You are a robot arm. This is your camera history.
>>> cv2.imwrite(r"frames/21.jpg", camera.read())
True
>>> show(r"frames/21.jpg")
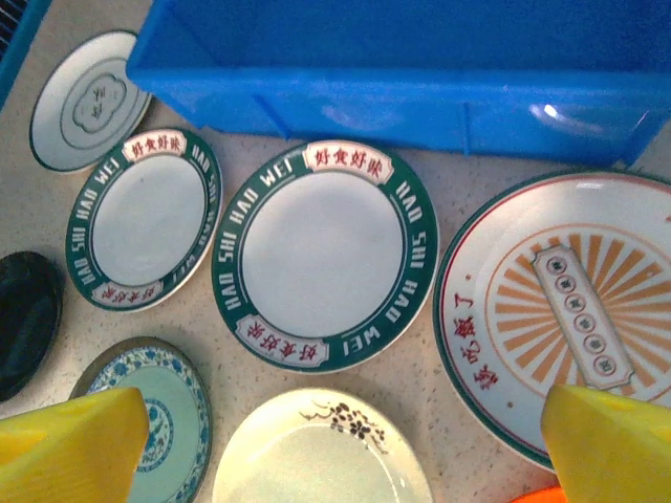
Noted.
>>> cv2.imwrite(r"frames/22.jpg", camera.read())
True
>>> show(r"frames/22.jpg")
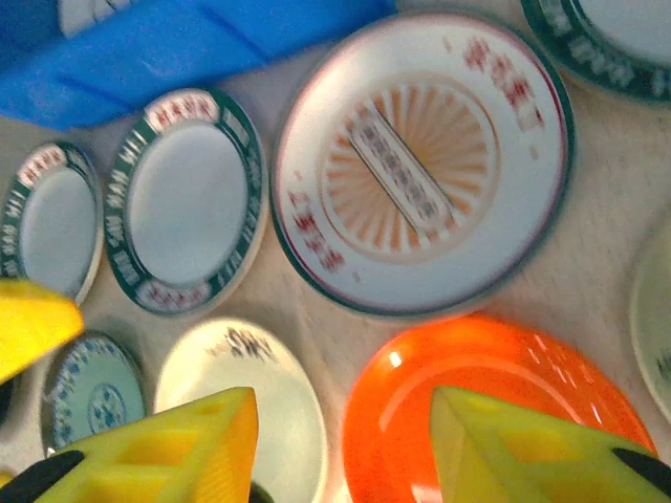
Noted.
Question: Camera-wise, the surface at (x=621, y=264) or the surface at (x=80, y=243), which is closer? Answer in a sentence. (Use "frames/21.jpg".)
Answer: Of the surface at (x=621, y=264) and the surface at (x=80, y=243), the one in front from the camera's view is the surface at (x=621, y=264).

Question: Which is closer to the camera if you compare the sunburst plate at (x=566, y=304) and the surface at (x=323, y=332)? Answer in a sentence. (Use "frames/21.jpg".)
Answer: Between the surface at (x=323, y=332) and the sunburst plate at (x=566, y=304), the nearer to the camera turns out to be the sunburst plate at (x=566, y=304).

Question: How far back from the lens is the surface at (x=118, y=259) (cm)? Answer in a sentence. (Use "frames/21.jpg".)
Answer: The surface at (x=118, y=259) lies at roughly 38.5 cm from the camera.

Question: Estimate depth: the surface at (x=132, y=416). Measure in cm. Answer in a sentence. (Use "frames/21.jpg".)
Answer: The surface at (x=132, y=416) appears at a camera distance of 8.9 cm.

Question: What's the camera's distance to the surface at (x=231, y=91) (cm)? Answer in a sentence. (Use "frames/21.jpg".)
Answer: The distance from the camera to the surface at (x=231, y=91) is 28.4 cm.

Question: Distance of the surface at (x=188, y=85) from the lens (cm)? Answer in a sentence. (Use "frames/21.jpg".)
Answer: The camera sees the surface at (x=188, y=85) at a depth of 29.0 cm.

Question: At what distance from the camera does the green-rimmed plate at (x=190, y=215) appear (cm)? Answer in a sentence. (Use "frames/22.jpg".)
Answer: The distance between the camera and the green-rimmed plate at (x=190, y=215) comes out to 32.9 cm.

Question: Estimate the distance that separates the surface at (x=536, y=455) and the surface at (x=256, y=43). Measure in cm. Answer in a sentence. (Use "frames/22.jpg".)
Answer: Measured point to point, the surface at (x=536, y=455) and the surface at (x=256, y=43) are 28.5 cm apart.

